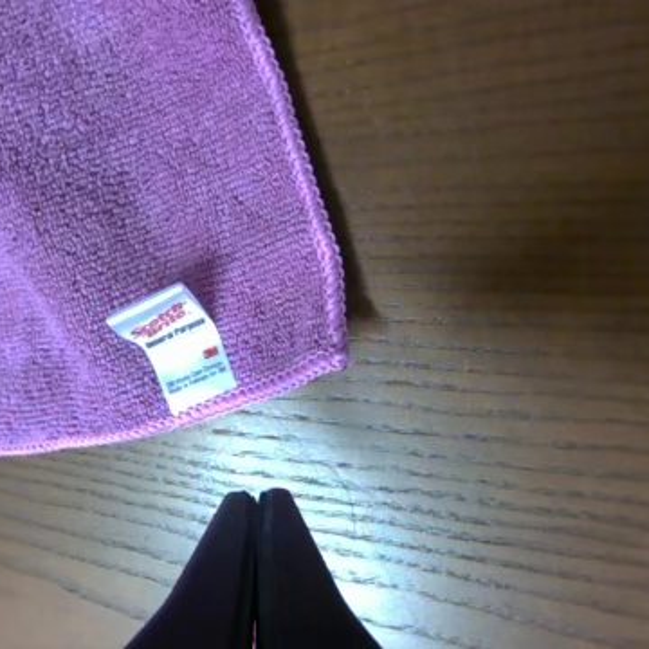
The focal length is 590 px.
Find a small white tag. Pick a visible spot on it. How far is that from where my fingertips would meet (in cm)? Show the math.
Where the fingertips would meet: pixel (252, 536), depth ≈ 9.5 cm
Small white tag: pixel (164, 323), depth ≈ 14.7 cm
Ahead = object depth - fingertip depth = 14.7 - 9.5 = 5.2 cm
Right of the fingertips ≈ -2.2 cm
Down from the fingertips ≈ -3.4 cm
Total distance = √(ahead² + right² + down²) = √(5.2² + (-2.2)² + (-3.4)²) = 6.6 cm
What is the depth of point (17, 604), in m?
0.204
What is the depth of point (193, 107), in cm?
14.3
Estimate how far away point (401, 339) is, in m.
0.139
